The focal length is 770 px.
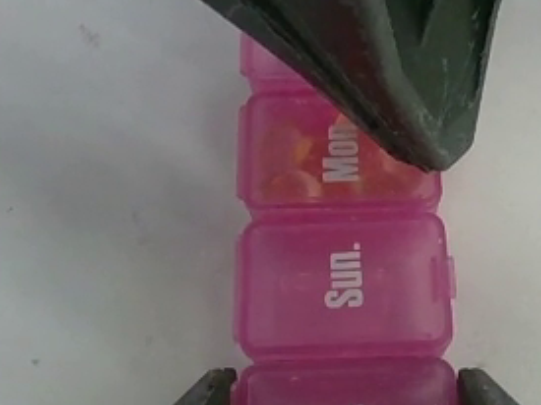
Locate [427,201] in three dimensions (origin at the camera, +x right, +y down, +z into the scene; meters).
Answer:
(0.030, 0.000, 0.145)

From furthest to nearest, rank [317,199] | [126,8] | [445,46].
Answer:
1. [126,8]
2. [317,199]
3. [445,46]

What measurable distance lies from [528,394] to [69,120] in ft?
0.402

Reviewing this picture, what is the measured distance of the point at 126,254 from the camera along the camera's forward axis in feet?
0.568

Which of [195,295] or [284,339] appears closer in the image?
[284,339]

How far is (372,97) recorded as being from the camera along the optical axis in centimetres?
11.4

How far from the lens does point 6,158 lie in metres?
0.189

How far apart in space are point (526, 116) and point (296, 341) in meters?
0.081

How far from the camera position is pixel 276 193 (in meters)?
0.150

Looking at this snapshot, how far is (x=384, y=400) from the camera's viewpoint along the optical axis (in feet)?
0.416

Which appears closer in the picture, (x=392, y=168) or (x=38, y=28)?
(x=392, y=168)

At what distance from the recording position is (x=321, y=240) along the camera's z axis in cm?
14.3

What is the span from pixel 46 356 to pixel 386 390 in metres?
0.076

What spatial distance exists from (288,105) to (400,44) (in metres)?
0.054

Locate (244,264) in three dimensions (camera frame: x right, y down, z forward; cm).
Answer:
(-0.5, 1.2, 14.5)

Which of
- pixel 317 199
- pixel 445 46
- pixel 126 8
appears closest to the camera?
pixel 445 46

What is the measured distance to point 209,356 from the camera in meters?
0.159

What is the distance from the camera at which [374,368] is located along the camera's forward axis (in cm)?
13.1

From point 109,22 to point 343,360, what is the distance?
0.373 ft

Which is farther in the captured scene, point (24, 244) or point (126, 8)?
point (126, 8)

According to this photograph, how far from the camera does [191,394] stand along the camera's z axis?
128mm

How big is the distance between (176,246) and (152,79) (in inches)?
1.79

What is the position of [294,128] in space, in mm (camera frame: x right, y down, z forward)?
(5, -14, 156)
